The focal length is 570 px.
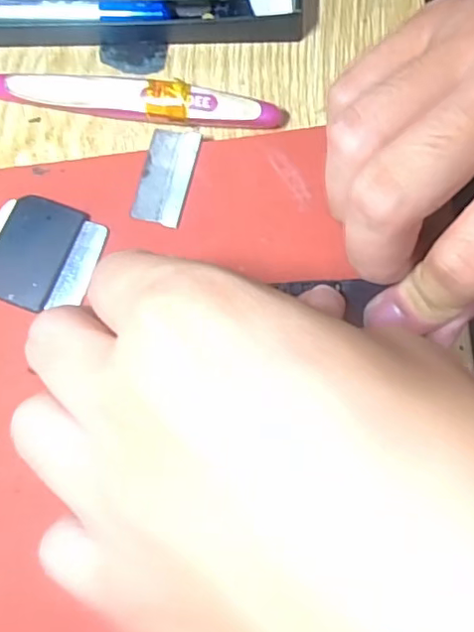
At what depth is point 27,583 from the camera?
0.612 feet

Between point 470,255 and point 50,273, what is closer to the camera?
point 470,255

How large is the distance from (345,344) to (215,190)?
124mm

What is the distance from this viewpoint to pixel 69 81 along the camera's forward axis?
0.224 m

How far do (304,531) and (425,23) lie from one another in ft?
0.485

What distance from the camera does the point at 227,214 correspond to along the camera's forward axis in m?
0.214

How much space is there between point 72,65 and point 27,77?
22mm

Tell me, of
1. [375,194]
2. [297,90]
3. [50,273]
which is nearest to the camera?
[375,194]

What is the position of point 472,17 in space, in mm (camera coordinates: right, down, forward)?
(64, -82, 154)

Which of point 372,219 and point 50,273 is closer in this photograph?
point 372,219

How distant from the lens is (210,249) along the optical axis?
210 millimetres

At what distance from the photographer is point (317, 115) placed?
0.231 metres

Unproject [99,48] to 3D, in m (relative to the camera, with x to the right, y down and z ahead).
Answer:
(-0.058, -0.113, 0.239)

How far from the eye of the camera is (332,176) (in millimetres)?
168

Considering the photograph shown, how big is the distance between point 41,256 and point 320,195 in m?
0.105

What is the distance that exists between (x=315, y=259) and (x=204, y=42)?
0.358 ft

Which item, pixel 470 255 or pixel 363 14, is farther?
pixel 363 14

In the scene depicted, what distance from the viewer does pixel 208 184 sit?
217 millimetres

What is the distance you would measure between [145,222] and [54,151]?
2.12 inches

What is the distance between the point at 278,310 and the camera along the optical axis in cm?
11.3

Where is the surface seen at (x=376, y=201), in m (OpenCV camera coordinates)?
(0.036, -0.030, 0.148)

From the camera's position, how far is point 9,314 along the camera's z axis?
0.665 ft

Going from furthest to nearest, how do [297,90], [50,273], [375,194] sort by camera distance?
[297,90], [50,273], [375,194]
